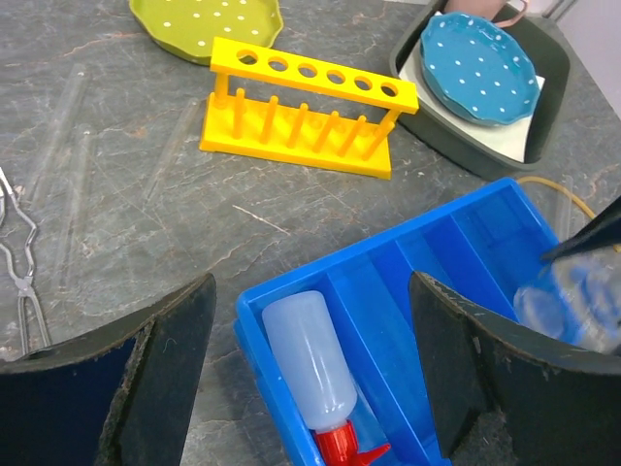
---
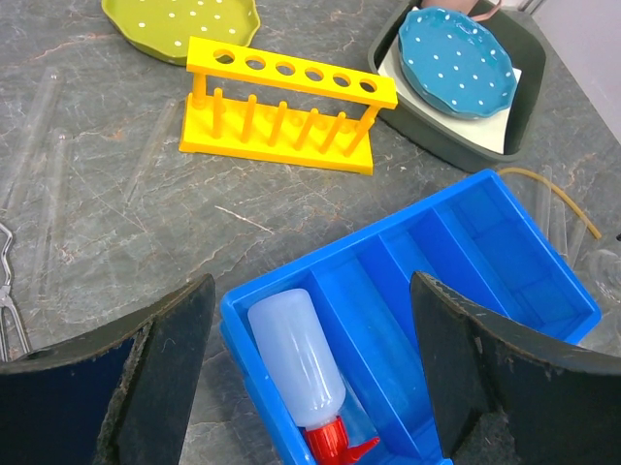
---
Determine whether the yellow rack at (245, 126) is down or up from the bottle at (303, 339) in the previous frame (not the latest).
Up.
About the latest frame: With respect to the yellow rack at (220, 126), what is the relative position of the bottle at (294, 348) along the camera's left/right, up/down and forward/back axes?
Right by 8.7 cm, down by 21.4 cm and back by 10.4 cm.
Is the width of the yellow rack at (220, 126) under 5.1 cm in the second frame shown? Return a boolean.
False
